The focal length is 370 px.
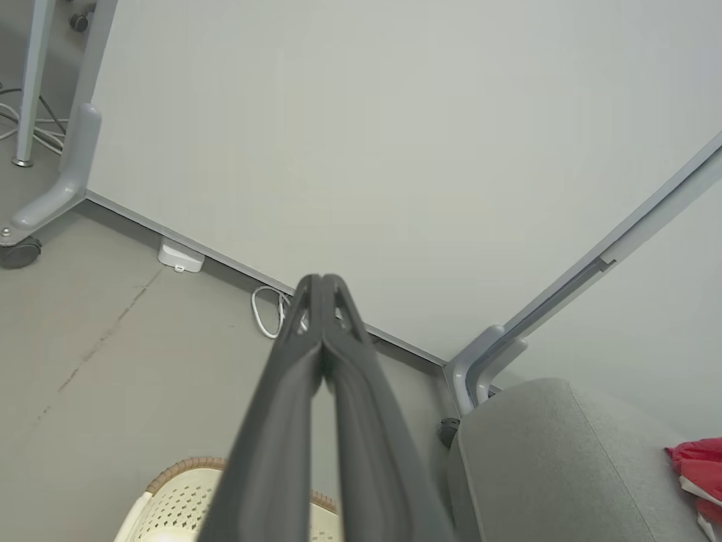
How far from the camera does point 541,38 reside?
1.857 feet

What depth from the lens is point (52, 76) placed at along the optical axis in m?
1.043

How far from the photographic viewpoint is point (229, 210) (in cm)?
70.7

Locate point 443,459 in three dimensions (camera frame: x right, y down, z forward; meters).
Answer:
(0.179, 0.412, 0.820)

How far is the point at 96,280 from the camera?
63.2 centimetres

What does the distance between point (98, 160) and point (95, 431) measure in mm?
482

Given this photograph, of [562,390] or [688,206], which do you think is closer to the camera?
[562,390]

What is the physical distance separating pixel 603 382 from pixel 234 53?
116.0 cm

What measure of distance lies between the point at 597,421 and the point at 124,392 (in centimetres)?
71.2

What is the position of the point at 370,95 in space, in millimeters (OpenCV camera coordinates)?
(16, -293, 602)

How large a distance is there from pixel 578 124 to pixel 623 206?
205 millimetres

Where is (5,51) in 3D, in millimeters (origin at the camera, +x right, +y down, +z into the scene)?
(-1105, -685, 983)

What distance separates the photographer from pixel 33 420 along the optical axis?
433 mm

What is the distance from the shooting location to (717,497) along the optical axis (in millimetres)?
445

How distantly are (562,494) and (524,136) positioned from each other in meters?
0.554

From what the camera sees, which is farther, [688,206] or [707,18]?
[688,206]

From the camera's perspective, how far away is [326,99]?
60.2 cm

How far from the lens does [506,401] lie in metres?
0.675

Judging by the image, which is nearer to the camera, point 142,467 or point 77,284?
point 142,467

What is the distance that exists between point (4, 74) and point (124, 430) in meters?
1.089

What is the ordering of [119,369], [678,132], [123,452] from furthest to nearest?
[678,132]
[119,369]
[123,452]

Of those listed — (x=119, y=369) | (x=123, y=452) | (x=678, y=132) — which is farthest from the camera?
(x=678, y=132)

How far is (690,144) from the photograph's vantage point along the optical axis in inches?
26.20
